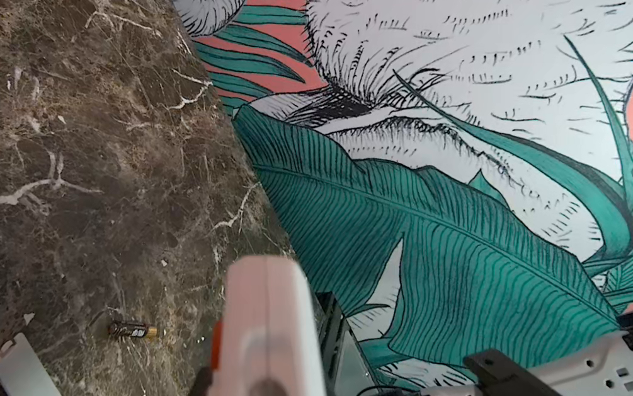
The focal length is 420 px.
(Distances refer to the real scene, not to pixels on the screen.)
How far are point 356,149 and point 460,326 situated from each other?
0.330 m

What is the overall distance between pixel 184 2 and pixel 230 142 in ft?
0.951

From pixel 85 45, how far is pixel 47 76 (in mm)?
81

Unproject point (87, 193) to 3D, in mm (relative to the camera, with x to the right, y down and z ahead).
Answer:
(-199, -4, 344)

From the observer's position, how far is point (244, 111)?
761 mm

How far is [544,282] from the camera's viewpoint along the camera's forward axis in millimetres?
745

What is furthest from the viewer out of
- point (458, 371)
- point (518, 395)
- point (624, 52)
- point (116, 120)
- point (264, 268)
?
point (458, 371)

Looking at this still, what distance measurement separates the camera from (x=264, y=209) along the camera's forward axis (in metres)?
0.679

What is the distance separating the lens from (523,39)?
25.87 inches

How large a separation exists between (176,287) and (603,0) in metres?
0.671

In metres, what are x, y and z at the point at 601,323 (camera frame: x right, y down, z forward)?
(0.428, 0.172, 0.746)

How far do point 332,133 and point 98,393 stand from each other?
0.536 metres

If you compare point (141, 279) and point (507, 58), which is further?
point (507, 58)

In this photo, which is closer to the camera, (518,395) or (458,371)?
(518,395)

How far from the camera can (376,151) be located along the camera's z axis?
0.737 metres

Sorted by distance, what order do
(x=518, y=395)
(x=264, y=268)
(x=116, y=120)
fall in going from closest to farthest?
1. (x=264, y=268)
2. (x=518, y=395)
3. (x=116, y=120)

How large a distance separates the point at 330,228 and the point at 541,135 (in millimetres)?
356

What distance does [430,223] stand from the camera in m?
0.751

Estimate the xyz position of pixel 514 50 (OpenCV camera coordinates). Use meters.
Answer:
(0.292, -0.210, 0.663)

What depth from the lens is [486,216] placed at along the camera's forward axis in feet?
2.404

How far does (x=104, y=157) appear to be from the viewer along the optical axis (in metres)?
0.380

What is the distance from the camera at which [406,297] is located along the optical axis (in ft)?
2.596

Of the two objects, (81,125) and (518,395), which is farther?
(81,125)
